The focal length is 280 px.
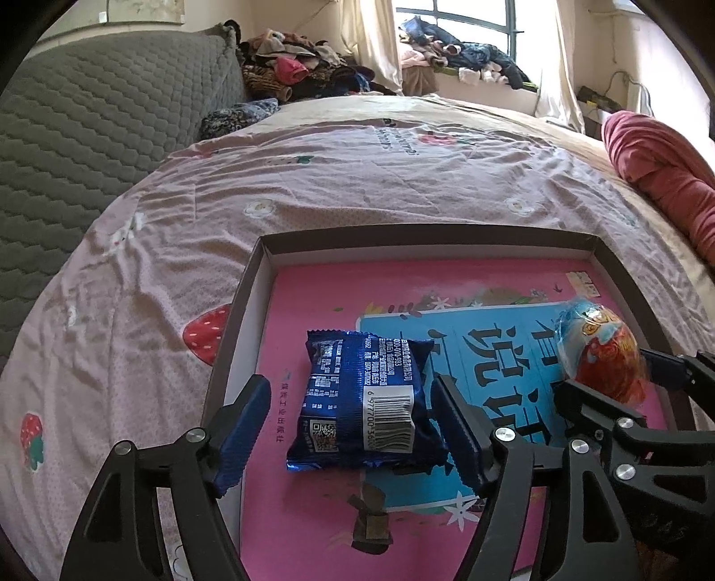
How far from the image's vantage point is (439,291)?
0.183 m

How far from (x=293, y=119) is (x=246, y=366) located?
2.750 ft

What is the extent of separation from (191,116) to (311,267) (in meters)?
0.913

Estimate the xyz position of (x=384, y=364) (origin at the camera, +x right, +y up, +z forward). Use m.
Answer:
(0.014, -0.027, 0.125)

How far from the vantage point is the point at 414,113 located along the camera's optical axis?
68.1 centimetres

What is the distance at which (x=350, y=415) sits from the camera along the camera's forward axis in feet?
0.358

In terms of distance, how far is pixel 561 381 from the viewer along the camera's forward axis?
0.131 meters

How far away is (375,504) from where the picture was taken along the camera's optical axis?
103 mm

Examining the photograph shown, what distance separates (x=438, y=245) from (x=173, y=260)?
241 mm

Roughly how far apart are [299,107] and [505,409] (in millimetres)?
1223

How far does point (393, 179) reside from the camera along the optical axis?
28.2cm

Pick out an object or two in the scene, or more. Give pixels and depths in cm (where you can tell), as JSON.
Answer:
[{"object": "shallow dark-rimmed box", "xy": [425, 235], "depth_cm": 19.3}, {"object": "pink strawberry-print sheet", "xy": [312, 178], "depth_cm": 29.8}, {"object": "window", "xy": [477, 28]}, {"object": "red blanket", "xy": [661, 178]}, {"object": "grey quilted headboard", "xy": [90, 133]}, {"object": "blue snack packet", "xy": [367, 402], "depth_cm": 11.2}]

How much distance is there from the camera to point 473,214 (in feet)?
0.781

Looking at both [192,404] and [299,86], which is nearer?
[192,404]

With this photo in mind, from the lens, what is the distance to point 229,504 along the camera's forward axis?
96 millimetres

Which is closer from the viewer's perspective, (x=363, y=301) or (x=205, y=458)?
(x=205, y=458)

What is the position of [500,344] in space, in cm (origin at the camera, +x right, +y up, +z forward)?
(9.1, -2.3, 15.2)

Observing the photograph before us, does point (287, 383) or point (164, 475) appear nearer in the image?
point (164, 475)
